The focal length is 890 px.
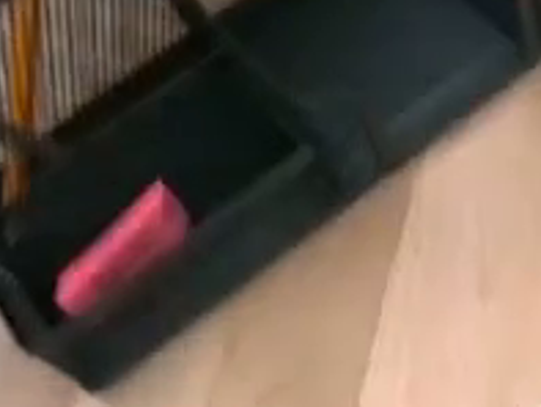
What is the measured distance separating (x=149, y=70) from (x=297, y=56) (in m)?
0.054

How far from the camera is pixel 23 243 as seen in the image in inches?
12.26

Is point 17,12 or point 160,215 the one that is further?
point 160,215

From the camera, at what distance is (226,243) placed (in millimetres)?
286

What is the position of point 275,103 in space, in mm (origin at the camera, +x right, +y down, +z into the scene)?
(3, -30, 282)

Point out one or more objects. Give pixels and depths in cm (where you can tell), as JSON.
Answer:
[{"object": "pink eraser", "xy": [119, 246], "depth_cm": 30.5}, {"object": "black mesh organizer", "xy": [226, 94]}]

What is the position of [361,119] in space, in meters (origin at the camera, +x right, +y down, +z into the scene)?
(0.029, -0.026, 0.281)

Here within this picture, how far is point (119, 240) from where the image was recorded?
305 mm

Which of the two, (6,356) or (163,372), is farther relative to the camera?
(6,356)

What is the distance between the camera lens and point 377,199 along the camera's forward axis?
30.1cm

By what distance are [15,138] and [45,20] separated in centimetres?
4.3

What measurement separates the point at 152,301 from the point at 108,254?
0.028 meters

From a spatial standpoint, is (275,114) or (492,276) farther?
(275,114)

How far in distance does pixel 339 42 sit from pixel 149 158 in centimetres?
8.2

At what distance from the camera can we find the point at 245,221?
283mm

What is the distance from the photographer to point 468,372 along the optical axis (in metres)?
0.258

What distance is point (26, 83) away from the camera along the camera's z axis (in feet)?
0.936

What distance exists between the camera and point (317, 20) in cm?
34.9
